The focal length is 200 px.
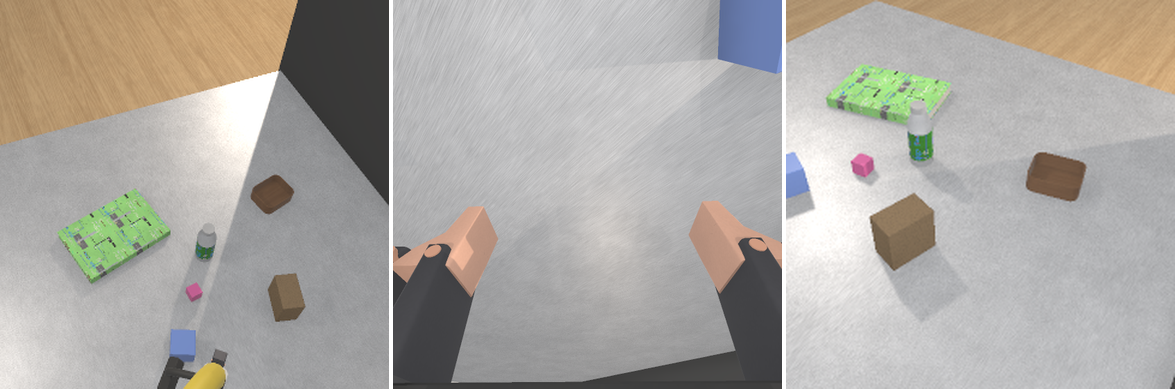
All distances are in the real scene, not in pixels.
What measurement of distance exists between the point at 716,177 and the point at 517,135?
0.602 feet

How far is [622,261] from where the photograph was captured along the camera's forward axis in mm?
282

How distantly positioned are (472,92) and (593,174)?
11.3 cm

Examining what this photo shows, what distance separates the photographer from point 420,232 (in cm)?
24.2

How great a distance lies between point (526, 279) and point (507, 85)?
0.269 metres

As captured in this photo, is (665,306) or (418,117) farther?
(665,306)

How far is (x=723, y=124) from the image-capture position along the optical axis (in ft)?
0.530

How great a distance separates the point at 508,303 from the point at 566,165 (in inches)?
12.30

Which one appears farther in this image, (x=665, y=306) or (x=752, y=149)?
(x=665, y=306)

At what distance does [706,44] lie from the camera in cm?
12.9

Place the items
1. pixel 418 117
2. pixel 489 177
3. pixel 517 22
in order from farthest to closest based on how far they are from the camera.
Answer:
pixel 489 177 > pixel 418 117 > pixel 517 22

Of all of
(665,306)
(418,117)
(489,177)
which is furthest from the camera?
(665,306)

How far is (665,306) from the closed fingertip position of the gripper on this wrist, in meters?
0.371

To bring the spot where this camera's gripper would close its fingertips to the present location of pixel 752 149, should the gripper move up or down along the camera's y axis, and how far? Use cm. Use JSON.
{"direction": "up", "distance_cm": 5.1}

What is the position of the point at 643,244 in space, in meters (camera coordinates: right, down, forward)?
(0.070, 0.064, 0.259)

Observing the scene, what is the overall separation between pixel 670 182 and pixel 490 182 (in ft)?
0.568

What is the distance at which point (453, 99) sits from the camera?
0.488ft

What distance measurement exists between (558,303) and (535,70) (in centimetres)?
36.2

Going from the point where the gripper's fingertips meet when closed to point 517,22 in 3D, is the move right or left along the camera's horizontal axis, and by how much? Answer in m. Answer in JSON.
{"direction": "left", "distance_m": 0.044}

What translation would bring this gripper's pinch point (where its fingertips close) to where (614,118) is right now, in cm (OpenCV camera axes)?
(1.9, -7.1, 6.5)

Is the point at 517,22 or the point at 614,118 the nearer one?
the point at 517,22

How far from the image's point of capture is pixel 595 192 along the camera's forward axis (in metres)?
0.205

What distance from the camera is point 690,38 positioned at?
0.417 feet

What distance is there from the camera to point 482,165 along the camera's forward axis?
185 millimetres

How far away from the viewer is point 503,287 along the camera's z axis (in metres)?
0.327

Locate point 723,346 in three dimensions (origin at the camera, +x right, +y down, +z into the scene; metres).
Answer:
(0.354, 0.394, 0.531)

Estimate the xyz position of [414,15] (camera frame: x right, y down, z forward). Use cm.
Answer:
(-10.1, -10.5, 12.0)
